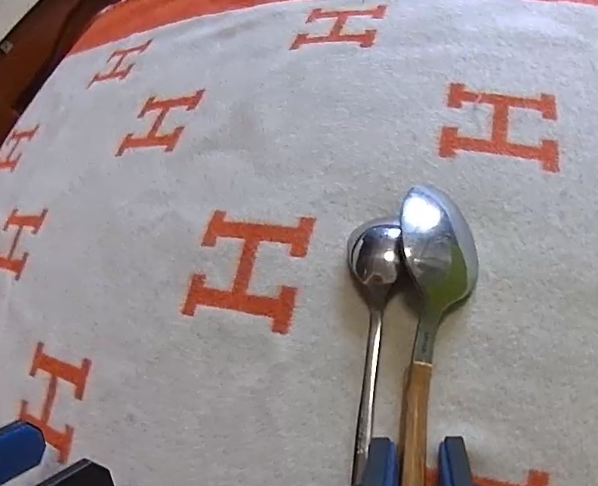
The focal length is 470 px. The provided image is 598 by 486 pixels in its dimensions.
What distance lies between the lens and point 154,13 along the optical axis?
34.2 cm

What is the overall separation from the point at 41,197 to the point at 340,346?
0.220 m

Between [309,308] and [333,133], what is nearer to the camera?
[309,308]

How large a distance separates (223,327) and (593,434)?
0.125 meters

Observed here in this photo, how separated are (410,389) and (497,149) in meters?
0.096

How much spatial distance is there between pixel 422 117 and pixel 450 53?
47 millimetres

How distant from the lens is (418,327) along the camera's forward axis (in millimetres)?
131

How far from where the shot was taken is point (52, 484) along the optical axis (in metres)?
0.104

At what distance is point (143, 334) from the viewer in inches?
6.77

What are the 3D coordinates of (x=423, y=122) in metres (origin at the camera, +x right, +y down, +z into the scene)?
(0.047, -0.050, 0.178)

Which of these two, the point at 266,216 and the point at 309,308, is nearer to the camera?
the point at 309,308

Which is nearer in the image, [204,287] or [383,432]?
[383,432]

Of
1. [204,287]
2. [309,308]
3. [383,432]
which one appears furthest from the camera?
[204,287]

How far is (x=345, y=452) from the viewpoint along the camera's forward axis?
123mm

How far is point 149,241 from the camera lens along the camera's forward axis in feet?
0.641

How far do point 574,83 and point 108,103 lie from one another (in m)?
0.268

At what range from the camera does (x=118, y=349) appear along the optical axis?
17.3 cm

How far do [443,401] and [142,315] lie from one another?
12.0 centimetres

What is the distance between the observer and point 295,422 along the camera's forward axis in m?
0.133

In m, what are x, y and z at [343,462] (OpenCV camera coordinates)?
(0.011, 0.063, 0.122)

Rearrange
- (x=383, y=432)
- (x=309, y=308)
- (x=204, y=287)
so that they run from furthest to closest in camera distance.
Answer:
(x=204, y=287)
(x=309, y=308)
(x=383, y=432)

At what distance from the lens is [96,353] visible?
177 mm

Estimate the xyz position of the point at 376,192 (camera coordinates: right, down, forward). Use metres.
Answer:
(0.028, -0.019, 0.167)
